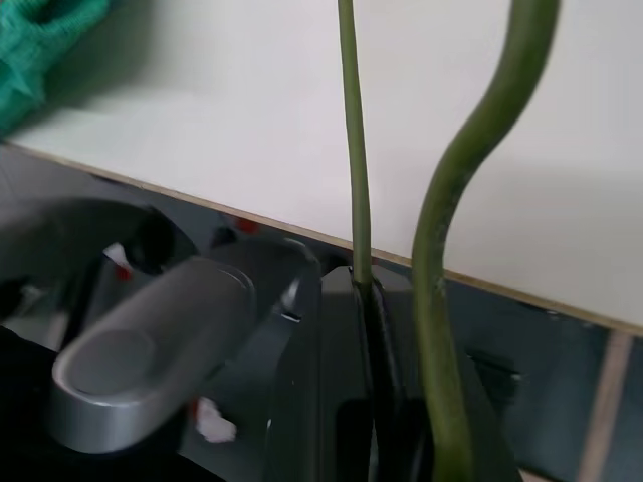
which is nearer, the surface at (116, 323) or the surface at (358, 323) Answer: the surface at (358, 323)
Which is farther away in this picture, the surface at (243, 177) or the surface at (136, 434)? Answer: the surface at (136, 434)
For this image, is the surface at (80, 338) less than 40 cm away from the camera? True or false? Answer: true
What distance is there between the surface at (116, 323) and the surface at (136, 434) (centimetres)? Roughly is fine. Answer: 7 cm
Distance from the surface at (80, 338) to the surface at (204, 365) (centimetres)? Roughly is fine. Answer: 9 cm
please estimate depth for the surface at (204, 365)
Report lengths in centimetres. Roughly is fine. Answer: 30 cm
